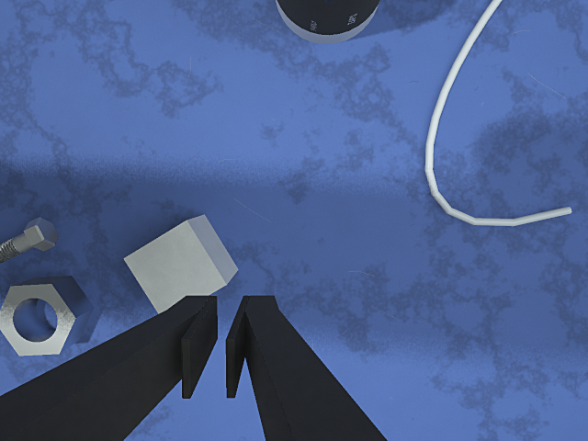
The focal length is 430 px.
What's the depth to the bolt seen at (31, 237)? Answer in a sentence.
The depth is 23.4 cm.

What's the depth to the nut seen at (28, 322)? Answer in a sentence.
The depth is 24.5 cm.

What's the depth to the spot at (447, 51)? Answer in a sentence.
The depth is 23.4 cm.

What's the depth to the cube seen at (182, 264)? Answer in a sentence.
The depth is 21.1 cm.

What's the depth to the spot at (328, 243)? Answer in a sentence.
The depth is 24.5 cm.

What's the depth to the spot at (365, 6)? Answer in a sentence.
The depth is 19.6 cm.

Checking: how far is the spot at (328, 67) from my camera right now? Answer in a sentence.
It's 23.6 cm away.

